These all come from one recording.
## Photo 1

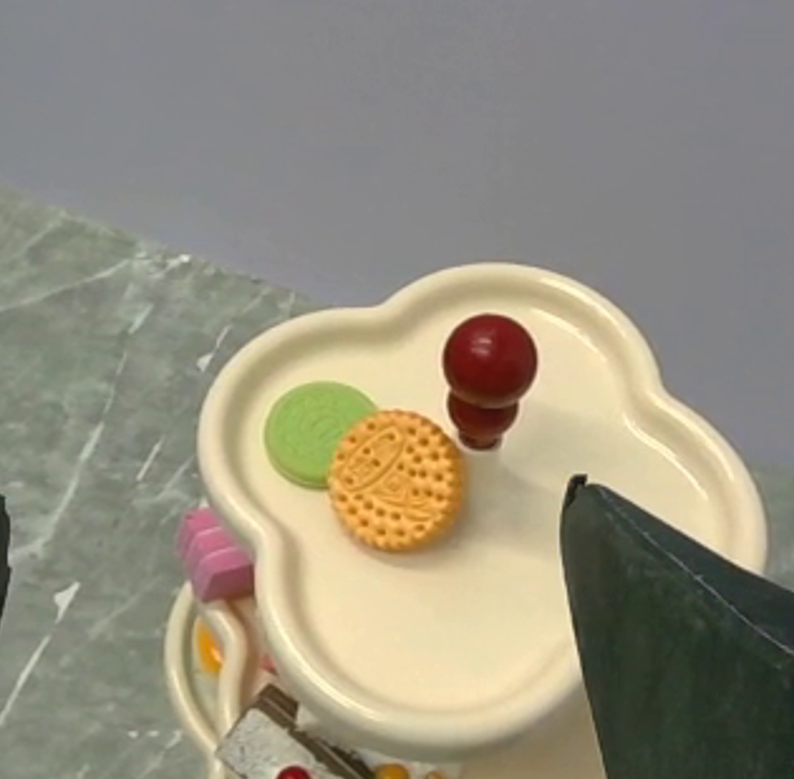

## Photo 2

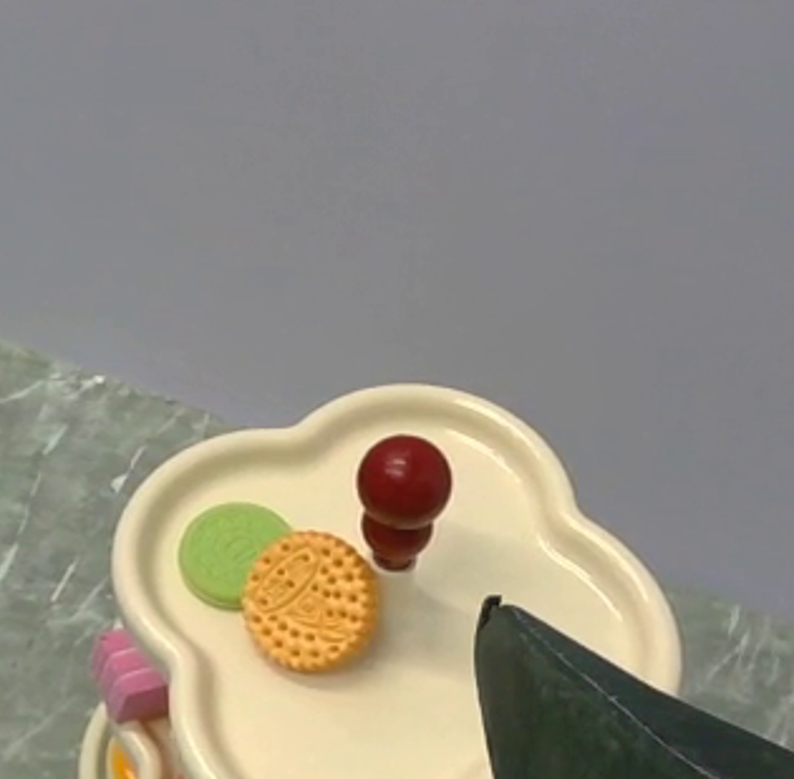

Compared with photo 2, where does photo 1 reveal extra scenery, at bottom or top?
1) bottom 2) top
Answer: 1
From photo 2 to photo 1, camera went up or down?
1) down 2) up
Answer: 1
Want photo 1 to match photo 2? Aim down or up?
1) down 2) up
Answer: 2
